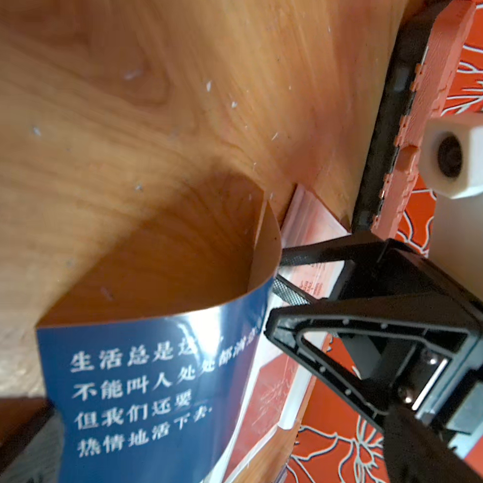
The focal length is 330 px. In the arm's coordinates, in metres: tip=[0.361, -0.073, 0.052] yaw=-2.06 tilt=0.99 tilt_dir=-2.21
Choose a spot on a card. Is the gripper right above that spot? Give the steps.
Card: pixel (151, 410)
Going straight down, the gripper lands at: (169, 387)
Offset right in the image ≈ -0.007 m
Offset up in the image ≈ -0.005 m
Image right, in the arm's axes = (cos(yaw), sin(yaw)) = (cos(-2.06), sin(-2.06)) = (-0.470, -0.883)
Image up, in the arm's axes = (-sin(yaw), cos(yaw)) = (0.883, -0.470)
Move = offset right × image right + offset up × image up = -0.007 × (-0.470, -0.883) + (-0.005) × (0.883, -0.470) = (-0.001, 0.009) m
Target = tip + move = (0.361, -0.073) + (-0.001, 0.009) = (0.360, -0.064) m
Distance to move = √((-0.001)² + 0.009²) = 0.009 m
Lined up (within 0.02 m)? 0.009 < 0.02, so yes
